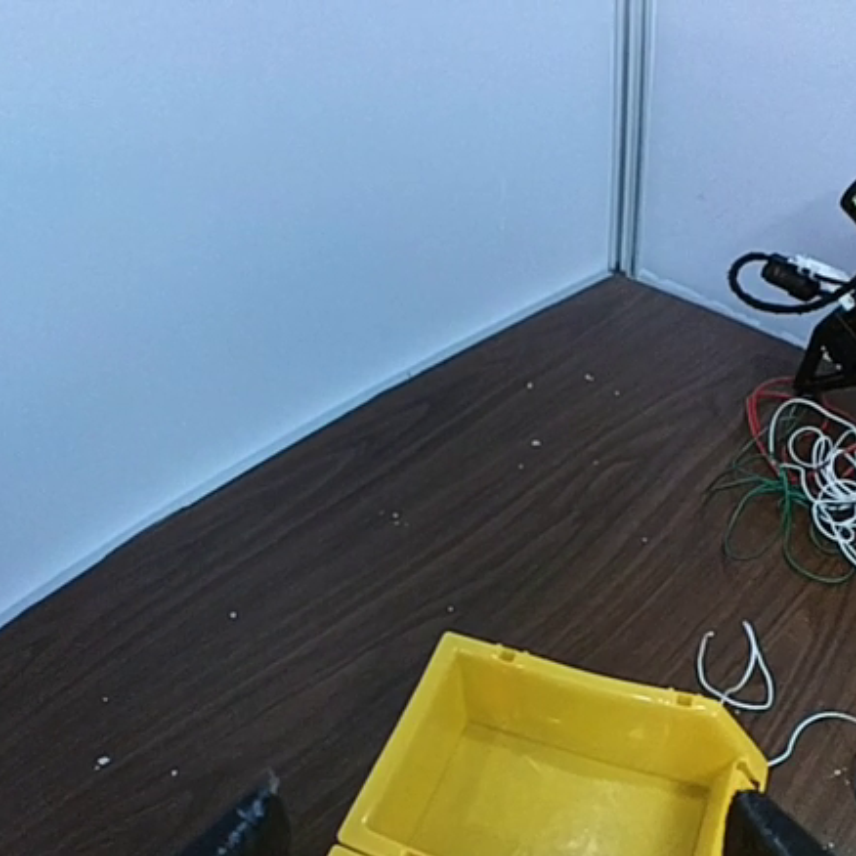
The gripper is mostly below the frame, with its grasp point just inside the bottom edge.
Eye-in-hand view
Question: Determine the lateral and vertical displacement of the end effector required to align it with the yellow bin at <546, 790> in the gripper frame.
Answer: 0.9 in right / 7.9 in down

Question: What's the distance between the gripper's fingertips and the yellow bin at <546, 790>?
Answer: 10.5 in

